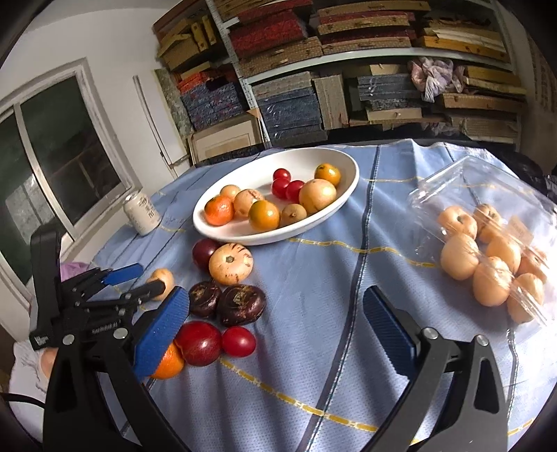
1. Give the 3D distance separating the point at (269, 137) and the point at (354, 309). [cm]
143.8 centimetres
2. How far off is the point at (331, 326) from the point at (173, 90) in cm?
191.0 centimetres
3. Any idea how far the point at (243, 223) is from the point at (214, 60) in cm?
180.6 centimetres
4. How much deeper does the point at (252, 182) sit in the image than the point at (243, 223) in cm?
9.6 centimetres
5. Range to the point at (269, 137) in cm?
140.6 centimetres
